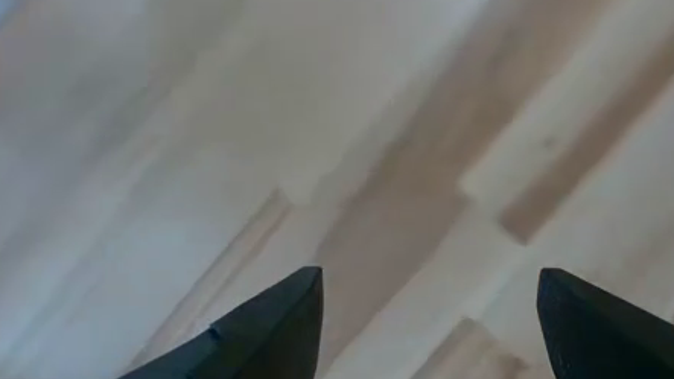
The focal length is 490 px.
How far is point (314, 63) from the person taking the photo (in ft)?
0.63

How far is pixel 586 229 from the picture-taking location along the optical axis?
21.3 cm

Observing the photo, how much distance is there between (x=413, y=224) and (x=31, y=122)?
0.15 metres

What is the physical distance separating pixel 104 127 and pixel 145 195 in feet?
0.09

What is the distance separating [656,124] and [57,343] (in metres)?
0.27

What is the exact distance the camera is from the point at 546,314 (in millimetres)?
97

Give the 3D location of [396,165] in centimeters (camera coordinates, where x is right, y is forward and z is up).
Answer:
(2.5, 20.2, 1.0)

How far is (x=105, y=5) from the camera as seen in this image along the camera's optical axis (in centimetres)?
18.4

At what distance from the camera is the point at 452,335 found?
8.56 inches

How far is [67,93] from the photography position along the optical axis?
18.8 cm

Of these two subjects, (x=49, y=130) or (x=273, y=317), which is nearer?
(x=273, y=317)

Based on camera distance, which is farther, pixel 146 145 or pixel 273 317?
pixel 146 145

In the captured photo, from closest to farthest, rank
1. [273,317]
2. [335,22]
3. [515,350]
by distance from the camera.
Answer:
1. [273,317]
2. [335,22]
3. [515,350]

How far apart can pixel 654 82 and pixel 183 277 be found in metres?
0.22

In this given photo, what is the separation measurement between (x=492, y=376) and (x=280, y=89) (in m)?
0.16

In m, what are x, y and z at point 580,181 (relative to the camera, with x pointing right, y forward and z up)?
(0.108, 0.208, 0.004)

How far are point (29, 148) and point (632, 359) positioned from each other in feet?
0.66

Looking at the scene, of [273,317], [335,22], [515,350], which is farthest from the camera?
[515,350]

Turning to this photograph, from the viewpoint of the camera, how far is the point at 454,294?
214 millimetres

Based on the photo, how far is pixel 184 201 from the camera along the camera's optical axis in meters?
0.20

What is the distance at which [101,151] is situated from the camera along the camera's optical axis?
0.632 feet

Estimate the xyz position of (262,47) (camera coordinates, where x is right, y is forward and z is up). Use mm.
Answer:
(-27, 190, 53)

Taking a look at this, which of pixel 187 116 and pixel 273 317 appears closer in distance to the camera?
pixel 273 317
